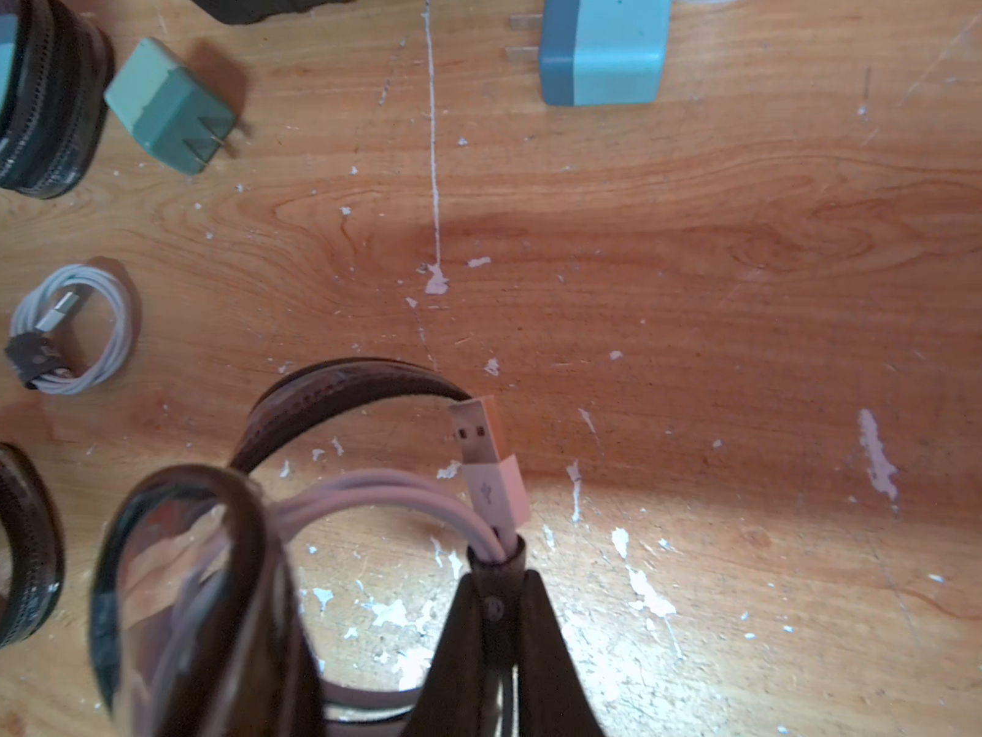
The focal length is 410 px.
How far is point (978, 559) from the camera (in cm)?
13.3
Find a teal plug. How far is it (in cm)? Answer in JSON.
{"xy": [177, 118], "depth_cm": 19.5}
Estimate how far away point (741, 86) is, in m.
0.161
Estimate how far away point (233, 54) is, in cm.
22.0
